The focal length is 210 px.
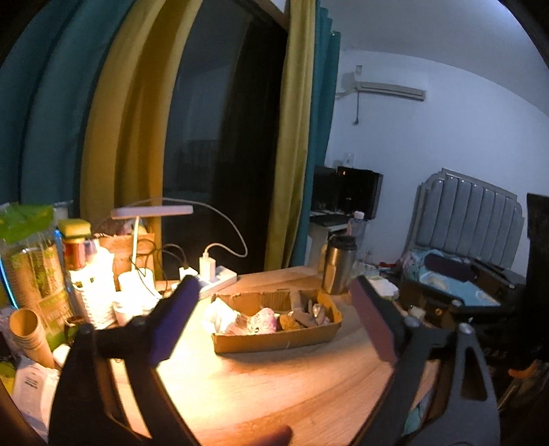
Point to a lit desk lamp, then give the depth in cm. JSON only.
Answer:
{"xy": [151, 212], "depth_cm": 28.9}

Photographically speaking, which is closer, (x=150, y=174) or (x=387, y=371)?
(x=387, y=371)

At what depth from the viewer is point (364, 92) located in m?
1.850

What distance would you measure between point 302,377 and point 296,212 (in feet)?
3.162

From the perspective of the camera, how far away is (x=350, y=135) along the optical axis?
2.023 metres

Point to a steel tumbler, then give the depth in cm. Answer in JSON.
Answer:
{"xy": [338, 264], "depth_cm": 55.2}

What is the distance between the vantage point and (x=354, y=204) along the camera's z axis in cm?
186.0

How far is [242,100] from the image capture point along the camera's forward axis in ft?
3.525

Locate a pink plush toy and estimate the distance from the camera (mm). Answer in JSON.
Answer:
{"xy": [264, 321], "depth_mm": 367}

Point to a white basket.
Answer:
(93, 295)

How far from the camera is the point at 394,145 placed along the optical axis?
5.926 ft

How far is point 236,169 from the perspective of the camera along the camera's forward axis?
1.159 metres

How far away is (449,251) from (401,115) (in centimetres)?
151.3

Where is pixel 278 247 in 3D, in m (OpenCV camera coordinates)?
(0.029, 0.140, 1.162)

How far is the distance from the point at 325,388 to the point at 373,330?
315mm

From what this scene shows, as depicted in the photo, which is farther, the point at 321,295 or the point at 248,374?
the point at 321,295

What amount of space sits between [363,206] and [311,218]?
667 mm

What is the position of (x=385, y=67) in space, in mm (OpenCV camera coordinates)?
(1236, -1691, 1593)

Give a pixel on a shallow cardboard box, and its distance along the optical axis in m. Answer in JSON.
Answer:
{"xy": [275, 338], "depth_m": 0.340}

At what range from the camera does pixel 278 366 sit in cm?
32.5

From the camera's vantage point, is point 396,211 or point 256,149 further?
point 396,211

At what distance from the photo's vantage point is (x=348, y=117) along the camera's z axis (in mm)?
2007
